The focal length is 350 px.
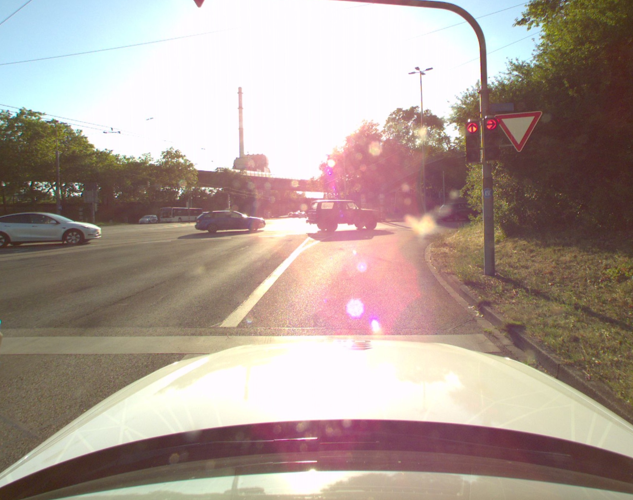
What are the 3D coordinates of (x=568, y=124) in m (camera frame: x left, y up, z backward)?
(-5.75, 2.82, -7.41)

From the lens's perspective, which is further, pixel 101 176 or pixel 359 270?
pixel 101 176

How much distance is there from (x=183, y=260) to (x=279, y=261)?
10.2 feet

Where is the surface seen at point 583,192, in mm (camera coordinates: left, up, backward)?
(-6030, 1268, -7487)

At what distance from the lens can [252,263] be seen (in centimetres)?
1017

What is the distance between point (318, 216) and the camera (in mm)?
21548

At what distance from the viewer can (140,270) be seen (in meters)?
9.61

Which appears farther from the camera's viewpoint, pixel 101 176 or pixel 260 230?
pixel 101 176

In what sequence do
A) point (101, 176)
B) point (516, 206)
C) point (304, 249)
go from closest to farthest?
point (516, 206)
point (304, 249)
point (101, 176)

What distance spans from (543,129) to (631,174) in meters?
2.09

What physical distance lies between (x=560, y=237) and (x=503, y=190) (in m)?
2.22

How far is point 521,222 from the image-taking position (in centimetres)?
1080

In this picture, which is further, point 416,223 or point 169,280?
point 416,223

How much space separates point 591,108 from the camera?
22.0 feet

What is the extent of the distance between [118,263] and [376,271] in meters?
7.73

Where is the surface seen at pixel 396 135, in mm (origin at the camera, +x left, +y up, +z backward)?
(-16943, 23560, -70499)

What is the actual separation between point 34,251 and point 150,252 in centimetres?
592

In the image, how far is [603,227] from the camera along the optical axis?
719 cm

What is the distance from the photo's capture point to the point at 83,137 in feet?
228

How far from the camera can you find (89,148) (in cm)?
7165

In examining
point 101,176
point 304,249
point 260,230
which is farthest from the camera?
point 101,176

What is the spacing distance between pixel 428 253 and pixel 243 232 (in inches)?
586

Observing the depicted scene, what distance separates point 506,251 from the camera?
858cm
